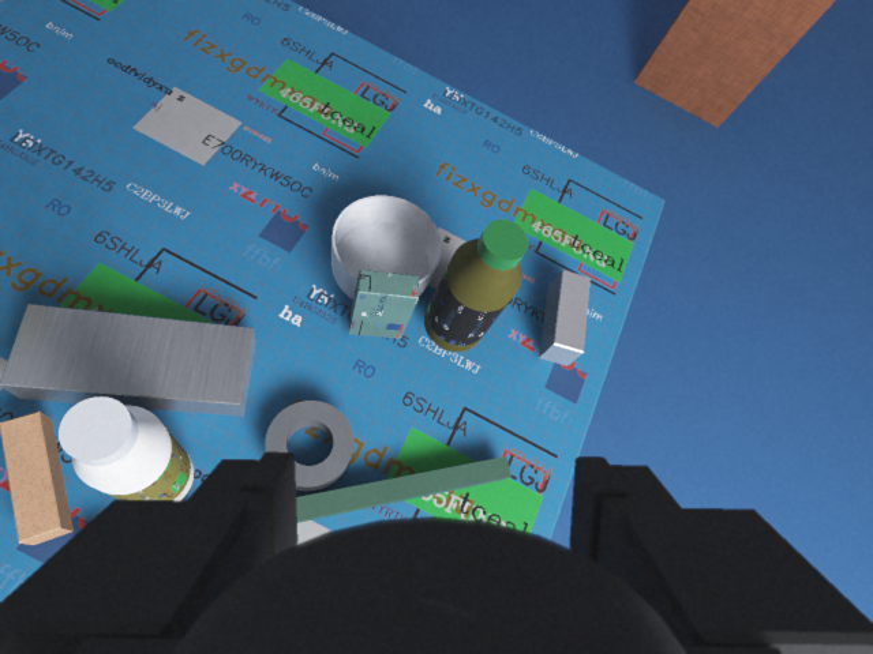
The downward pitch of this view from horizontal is 63°.
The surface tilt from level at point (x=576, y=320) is 0°.
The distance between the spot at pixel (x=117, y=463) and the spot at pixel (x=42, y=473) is 12 cm.
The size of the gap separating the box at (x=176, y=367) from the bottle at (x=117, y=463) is 2 cm.
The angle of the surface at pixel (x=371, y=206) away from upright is 1°.
